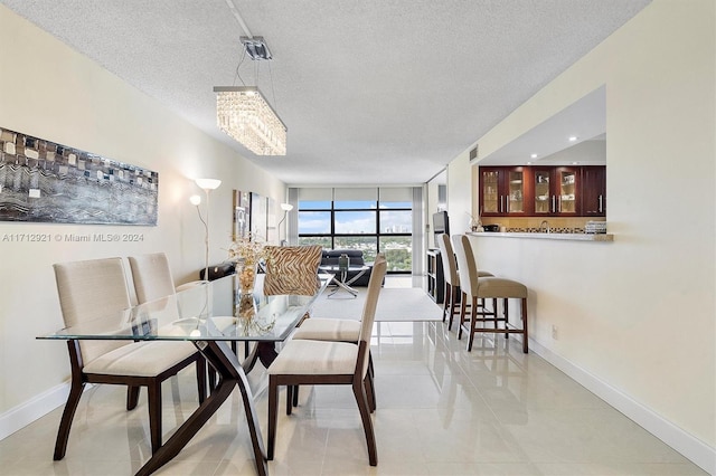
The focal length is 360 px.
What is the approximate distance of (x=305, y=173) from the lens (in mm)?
7641

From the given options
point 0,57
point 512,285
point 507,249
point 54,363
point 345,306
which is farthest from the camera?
point 345,306

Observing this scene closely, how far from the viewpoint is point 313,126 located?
4309 millimetres

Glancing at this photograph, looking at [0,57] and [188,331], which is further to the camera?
[0,57]

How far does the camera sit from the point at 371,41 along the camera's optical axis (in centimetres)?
240

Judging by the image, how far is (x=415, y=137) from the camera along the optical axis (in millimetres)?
4785

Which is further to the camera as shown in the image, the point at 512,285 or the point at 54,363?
the point at 512,285

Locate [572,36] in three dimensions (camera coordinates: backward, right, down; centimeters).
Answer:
(-235, 141, -133)

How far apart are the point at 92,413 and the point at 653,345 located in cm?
343

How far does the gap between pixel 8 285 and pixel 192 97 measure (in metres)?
2.13

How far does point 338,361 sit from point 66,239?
2.12 m

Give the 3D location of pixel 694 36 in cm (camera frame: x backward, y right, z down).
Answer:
(-179, 169, -101)

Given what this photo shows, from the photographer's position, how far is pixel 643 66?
211cm

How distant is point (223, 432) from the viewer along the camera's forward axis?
205 cm

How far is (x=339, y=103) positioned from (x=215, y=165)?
2.28m

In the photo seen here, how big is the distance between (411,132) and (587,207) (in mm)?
2846

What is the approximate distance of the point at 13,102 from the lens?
2107mm

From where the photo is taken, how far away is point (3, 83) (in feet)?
6.74

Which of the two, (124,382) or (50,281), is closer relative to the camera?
(124,382)

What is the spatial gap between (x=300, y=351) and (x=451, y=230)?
483 centimetres

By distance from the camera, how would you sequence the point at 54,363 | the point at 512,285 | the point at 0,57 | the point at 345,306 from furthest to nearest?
the point at 345,306, the point at 512,285, the point at 54,363, the point at 0,57

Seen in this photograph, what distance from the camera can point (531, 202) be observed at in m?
5.20

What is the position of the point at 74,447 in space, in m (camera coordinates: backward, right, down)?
(-1.91, -1.52, 1.12)
